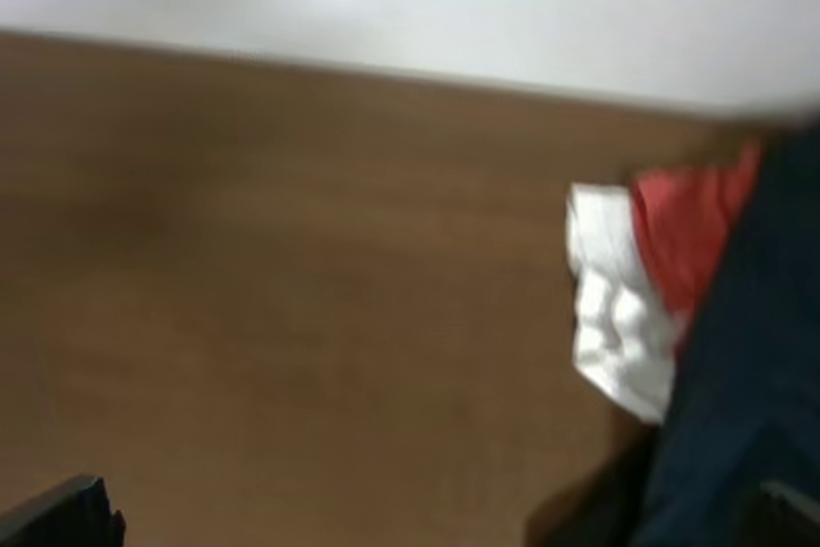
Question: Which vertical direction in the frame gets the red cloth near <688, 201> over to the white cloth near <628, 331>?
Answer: down

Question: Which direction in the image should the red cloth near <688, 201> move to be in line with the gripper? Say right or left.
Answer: left

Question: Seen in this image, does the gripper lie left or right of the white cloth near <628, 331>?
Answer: left

